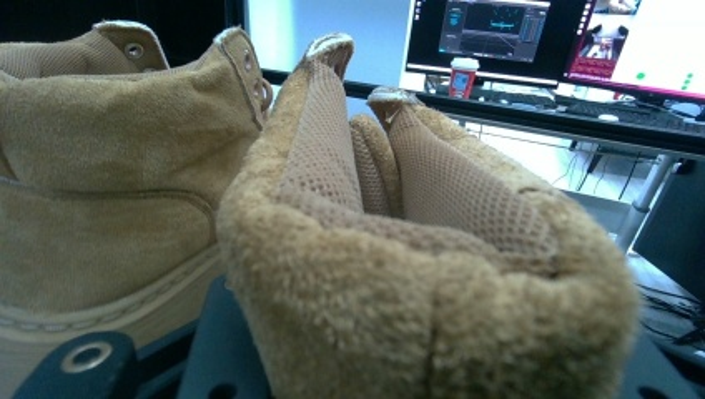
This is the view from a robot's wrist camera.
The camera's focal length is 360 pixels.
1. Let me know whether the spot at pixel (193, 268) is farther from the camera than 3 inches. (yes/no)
yes
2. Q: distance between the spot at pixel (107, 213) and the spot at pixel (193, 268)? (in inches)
2.2
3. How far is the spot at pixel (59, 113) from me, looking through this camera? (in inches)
4.6
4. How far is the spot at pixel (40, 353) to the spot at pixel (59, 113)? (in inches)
3.6
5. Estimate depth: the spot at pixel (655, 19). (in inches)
45.4
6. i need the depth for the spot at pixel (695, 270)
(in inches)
50.7
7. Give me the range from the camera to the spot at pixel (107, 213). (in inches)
5.4
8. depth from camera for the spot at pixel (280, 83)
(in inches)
43.2
